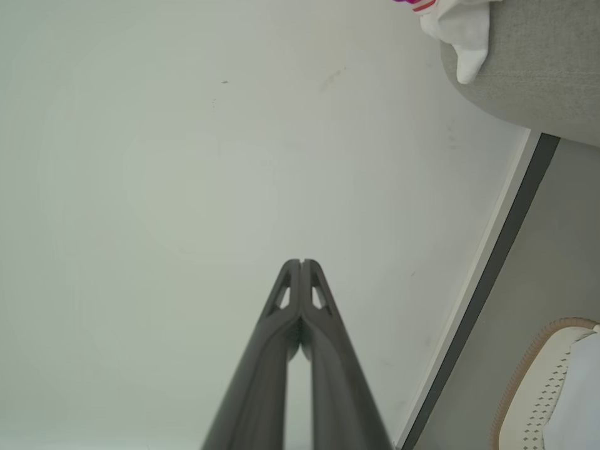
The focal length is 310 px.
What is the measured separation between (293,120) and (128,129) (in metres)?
0.271

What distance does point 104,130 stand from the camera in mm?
510

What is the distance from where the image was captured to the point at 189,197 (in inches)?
22.16

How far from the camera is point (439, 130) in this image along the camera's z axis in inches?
21.15

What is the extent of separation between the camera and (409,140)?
1.778 ft

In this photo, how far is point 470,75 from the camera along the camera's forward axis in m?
0.288

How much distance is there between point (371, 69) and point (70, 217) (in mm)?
593

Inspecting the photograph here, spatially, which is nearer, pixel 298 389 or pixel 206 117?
pixel 206 117

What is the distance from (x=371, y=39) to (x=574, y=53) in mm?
346

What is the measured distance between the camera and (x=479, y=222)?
616 millimetres

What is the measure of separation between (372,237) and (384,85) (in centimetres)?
27.3

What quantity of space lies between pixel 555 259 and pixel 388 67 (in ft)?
1.480

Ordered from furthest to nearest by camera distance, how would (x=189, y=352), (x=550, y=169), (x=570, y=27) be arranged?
1. (x=189, y=352)
2. (x=550, y=169)
3. (x=570, y=27)

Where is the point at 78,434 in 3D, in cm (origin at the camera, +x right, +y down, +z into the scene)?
(-65.4, 61.4, 82.5)

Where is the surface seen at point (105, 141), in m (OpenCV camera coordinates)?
(-0.324, -0.139, 0.516)

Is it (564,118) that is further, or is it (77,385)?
(77,385)

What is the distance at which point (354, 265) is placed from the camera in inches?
25.15

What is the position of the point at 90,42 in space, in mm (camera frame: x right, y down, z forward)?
(-310, -269, 458)

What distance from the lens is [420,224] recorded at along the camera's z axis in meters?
0.609

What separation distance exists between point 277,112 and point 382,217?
274 mm

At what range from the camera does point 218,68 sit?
0.483m

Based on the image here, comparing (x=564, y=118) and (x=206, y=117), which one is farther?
(x=206, y=117)

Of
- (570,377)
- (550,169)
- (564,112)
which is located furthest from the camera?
(550,169)
